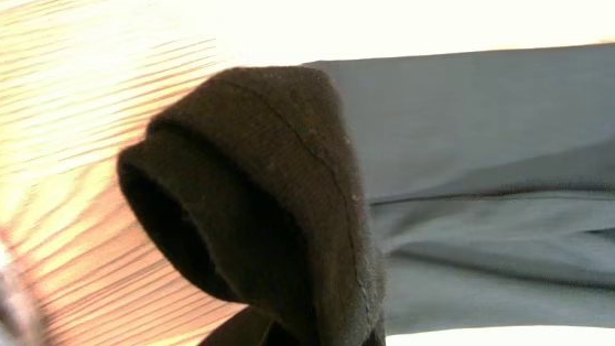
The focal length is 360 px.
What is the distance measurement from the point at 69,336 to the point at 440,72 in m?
0.29

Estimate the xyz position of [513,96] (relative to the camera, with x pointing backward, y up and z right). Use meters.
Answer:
(-0.232, 0.051, 0.137)

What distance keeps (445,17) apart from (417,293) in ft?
0.60

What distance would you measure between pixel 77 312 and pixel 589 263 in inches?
13.84

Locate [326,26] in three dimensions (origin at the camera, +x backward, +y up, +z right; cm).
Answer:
(-21.3, 8.6, 1.2)

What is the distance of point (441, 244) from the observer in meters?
0.24

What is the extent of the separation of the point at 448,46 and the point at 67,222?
0.25m

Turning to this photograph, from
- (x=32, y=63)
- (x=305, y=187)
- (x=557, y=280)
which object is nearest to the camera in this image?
(x=305, y=187)

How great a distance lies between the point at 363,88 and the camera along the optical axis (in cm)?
22.1

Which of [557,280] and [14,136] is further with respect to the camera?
[557,280]

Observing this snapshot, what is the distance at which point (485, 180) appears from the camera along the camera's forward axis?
24.0 centimetres

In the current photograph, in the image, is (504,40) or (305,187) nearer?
(305,187)

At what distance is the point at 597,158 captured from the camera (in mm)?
246

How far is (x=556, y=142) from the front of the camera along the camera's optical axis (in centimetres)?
24.1

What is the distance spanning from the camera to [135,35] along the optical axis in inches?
7.99

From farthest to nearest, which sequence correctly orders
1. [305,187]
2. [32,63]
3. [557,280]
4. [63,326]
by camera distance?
[557,280], [63,326], [32,63], [305,187]

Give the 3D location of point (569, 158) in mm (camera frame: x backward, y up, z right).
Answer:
(-244, 11, 186)

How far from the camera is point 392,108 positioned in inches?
8.85

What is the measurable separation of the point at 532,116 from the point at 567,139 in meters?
0.03

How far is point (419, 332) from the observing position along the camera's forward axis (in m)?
0.25

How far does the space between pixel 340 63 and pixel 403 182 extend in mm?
86

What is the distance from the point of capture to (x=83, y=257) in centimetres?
21.9
